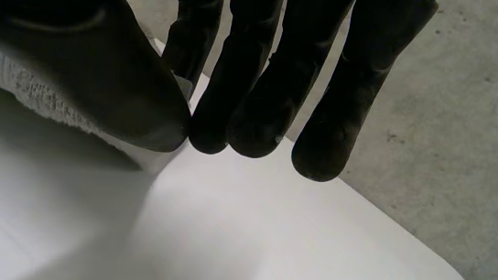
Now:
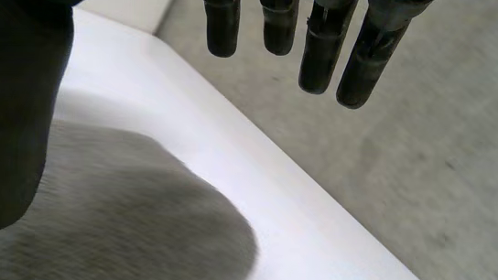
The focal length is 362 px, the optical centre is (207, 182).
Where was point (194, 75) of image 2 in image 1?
out of view
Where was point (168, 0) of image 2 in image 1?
out of view
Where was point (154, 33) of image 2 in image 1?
out of view
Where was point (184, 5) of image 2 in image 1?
out of view
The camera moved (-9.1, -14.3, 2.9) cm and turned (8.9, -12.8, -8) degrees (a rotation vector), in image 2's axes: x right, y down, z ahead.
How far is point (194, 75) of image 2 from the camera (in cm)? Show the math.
Match in image 1: out of view, so can't triangulate
Depth by eye: about 82.9 cm
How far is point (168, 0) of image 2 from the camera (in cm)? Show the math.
Match in image 1: out of view, so can't triangulate
Depth by eye: about 87.7 cm
